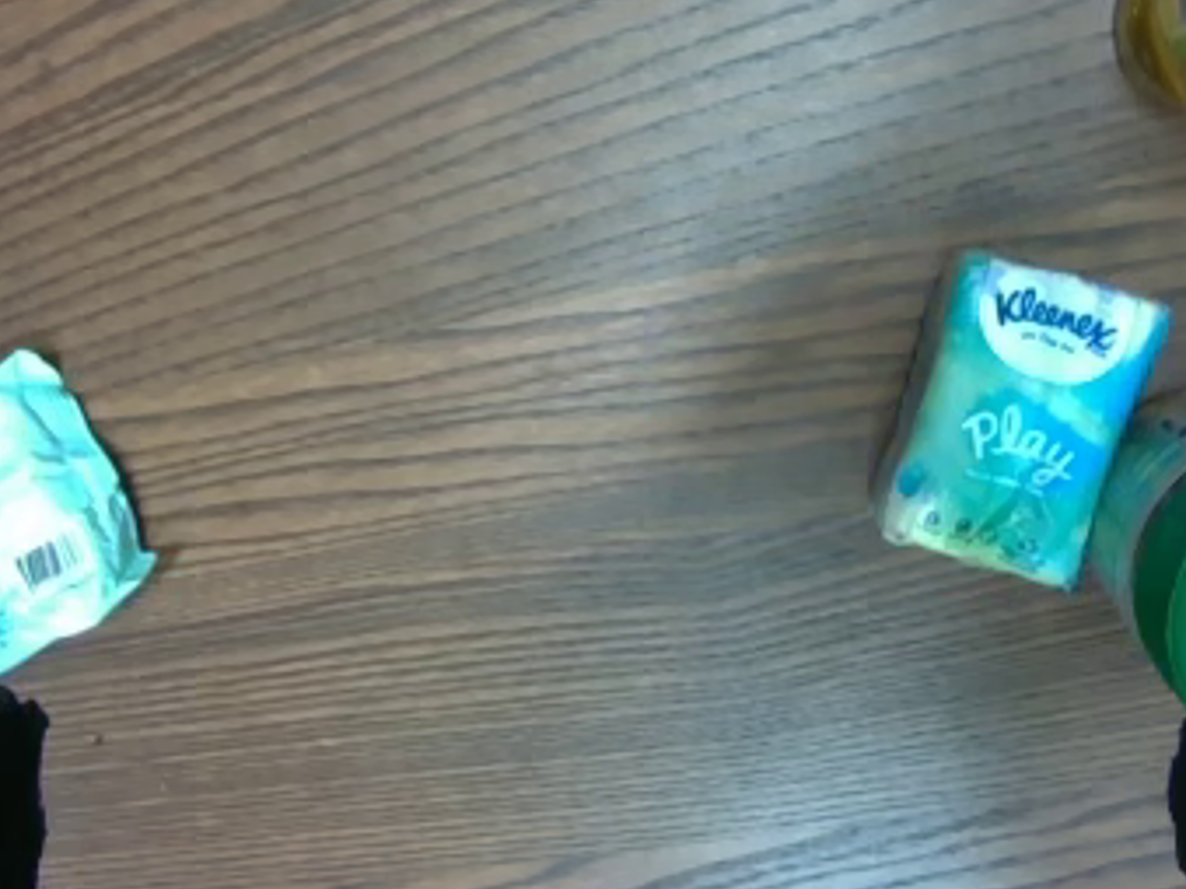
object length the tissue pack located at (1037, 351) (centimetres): 7.3
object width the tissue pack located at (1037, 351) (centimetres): 4.9
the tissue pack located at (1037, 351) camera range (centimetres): 26.6
